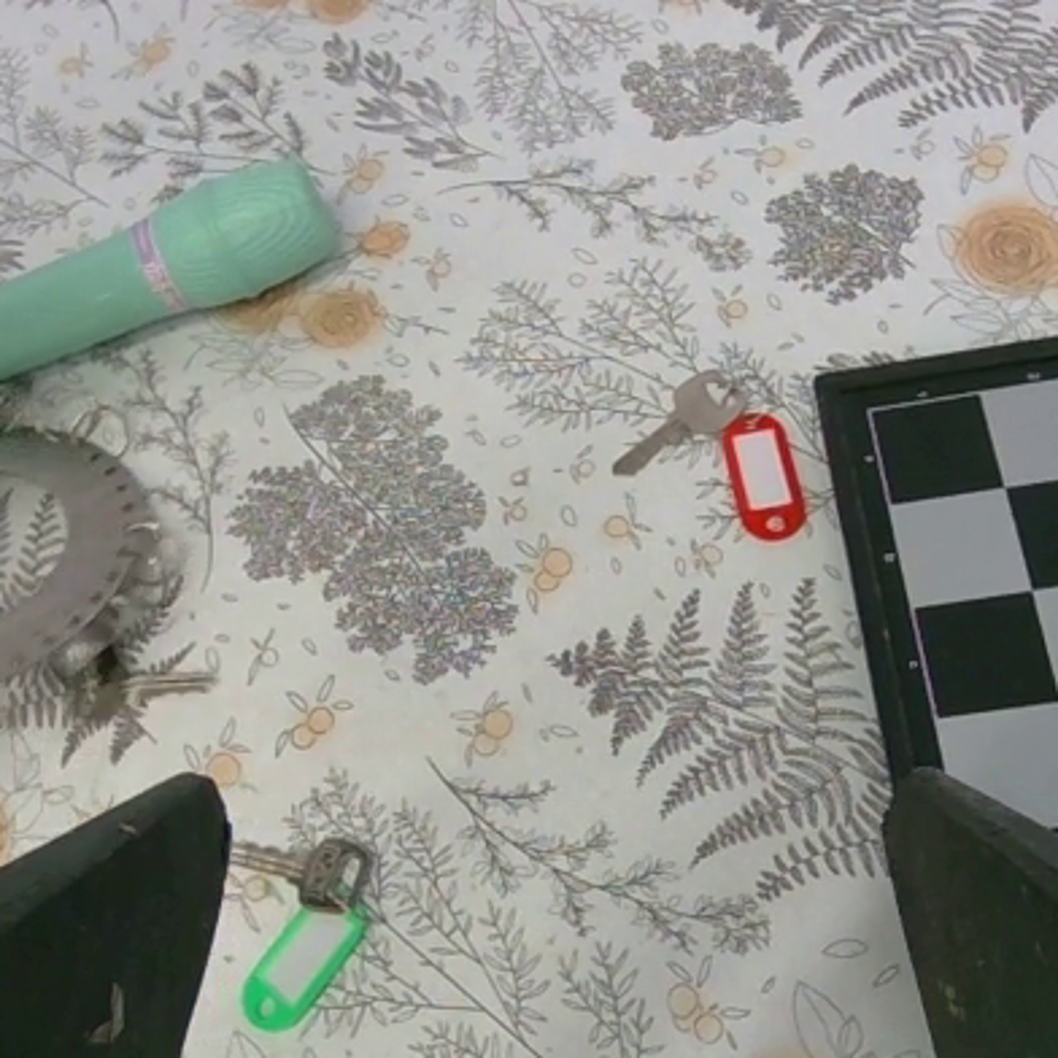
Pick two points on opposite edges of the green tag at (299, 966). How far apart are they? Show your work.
Actual size ≈ 4.2 cm
Opposite edges: (257, 1023), (339, 913)
Size in pixels = sqrt((339 - 257)^2 + (1023 - 913)^2) = 137 px
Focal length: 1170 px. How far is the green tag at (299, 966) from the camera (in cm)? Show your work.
Distance from the camera = focal length * actual size / size in pixels = 1170 * 4.2 / 137 = 35.9 cm
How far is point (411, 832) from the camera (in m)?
0.375
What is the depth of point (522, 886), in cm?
36.2
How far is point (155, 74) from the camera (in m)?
0.526
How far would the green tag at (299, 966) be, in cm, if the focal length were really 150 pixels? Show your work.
Distance from the camera = focal length * actual size / size in pixels = 150 * 4.2 / 137 = 4.6 cm
